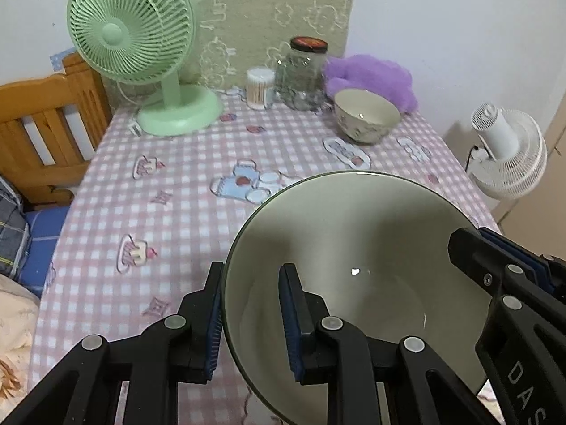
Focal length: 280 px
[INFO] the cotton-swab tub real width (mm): 53
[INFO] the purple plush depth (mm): 489
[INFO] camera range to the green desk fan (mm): 284
